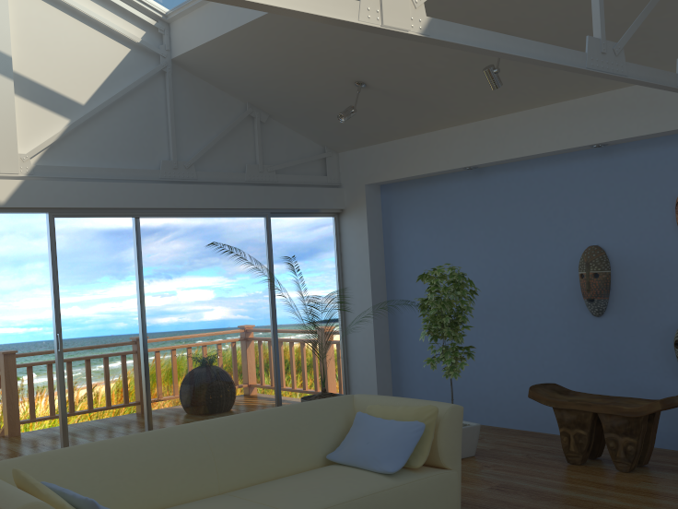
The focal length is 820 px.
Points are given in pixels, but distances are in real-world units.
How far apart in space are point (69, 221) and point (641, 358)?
437cm

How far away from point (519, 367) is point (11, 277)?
8361mm

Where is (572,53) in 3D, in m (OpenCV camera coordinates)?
(1.04, -0.89, 3.68)

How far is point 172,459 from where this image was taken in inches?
155

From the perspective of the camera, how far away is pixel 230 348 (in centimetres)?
711

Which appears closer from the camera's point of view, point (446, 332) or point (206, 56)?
point (446, 332)

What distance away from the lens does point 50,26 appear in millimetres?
6237

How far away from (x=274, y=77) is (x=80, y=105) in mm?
1565

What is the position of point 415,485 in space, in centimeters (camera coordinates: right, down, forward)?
(39, 116, 407)

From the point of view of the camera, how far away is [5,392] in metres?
7.74

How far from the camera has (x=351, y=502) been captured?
3.79m

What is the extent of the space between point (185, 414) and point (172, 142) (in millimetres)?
2270

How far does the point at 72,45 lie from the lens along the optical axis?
20.8ft

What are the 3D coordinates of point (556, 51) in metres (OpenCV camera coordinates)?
(0.95, -0.88, 3.60)

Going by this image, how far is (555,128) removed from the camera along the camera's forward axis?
6.18m

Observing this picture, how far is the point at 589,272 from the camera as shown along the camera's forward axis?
6097mm

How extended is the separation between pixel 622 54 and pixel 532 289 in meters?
2.93

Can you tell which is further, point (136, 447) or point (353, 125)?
point (353, 125)

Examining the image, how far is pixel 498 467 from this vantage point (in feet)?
18.1

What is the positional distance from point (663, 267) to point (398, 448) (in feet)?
8.88

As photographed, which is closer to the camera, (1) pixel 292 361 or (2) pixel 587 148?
(2) pixel 587 148

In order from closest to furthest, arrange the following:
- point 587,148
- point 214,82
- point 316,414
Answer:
point 316,414 → point 587,148 → point 214,82

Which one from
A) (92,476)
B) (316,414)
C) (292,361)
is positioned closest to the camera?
(92,476)
